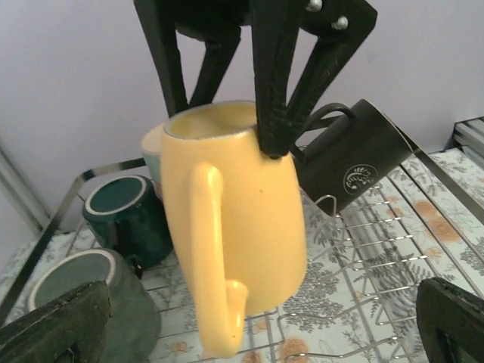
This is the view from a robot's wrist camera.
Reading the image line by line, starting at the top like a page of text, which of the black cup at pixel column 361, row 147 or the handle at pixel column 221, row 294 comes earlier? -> the black cup
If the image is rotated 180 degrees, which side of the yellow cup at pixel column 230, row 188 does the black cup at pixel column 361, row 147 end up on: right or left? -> left
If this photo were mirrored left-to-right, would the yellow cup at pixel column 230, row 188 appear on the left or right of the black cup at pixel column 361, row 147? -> right
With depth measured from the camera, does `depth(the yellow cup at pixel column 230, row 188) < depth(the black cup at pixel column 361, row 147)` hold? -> yes
